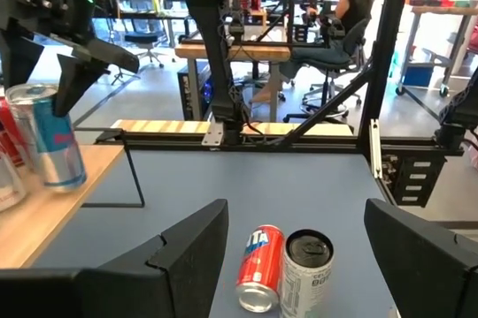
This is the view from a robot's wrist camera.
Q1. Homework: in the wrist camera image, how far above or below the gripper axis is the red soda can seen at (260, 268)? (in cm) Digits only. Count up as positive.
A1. -21.5

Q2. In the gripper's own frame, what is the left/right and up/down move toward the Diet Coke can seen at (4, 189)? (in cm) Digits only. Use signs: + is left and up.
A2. (33.5, -9.5)

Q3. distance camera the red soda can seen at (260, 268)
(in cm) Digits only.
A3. 38.9

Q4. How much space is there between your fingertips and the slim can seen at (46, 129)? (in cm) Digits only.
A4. 35.4

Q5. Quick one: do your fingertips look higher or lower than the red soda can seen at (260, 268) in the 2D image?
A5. higher

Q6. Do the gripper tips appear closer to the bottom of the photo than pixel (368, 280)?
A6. no

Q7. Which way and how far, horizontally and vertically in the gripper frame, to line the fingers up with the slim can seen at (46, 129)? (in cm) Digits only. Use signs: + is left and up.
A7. (27.1, -2.2)

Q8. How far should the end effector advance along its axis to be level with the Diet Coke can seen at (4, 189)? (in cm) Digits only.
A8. 21.6

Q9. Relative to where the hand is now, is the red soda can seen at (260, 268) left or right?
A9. left

